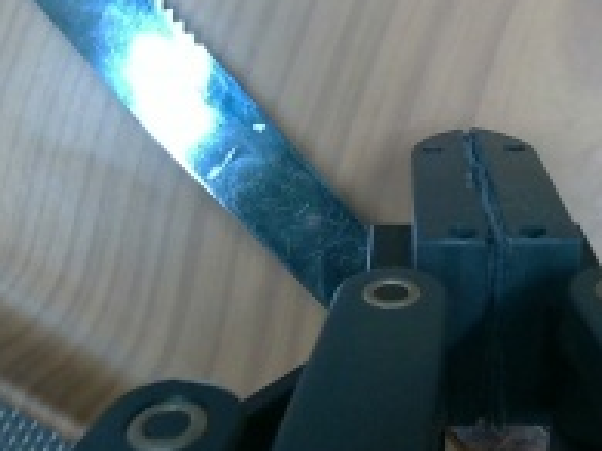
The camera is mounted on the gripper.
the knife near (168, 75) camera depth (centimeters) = 11.2
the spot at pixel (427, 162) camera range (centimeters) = 9.6
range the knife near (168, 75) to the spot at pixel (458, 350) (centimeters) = 6.4
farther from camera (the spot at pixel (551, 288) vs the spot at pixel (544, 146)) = spot at pixel (544, 146)
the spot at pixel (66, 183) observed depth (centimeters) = 11.6
